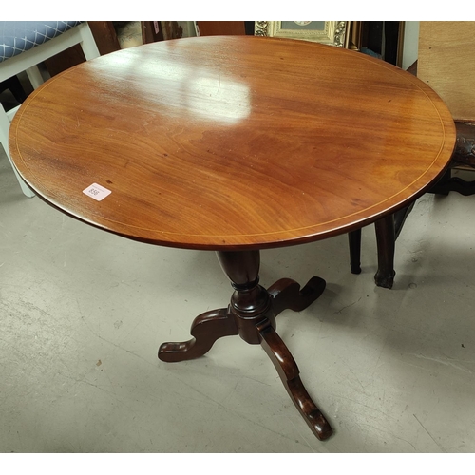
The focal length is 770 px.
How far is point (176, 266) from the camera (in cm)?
213.0
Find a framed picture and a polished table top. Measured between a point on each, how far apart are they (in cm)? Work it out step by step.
Framed picture: at (306, 31), depth ≈ 241.3 cm
Polished table top: at (235, 161), depth ≈ 144.6 cm
Offset across the image ≈ 54.8 cm
Depth offset = 241.3 − 144.6 = 96.7 cm
Straight-line distance = √(offset across the image² + depth offset²) = √(54.8² + 96.7²) = 111.1 cm
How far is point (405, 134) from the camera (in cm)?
145.3
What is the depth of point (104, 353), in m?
1.90
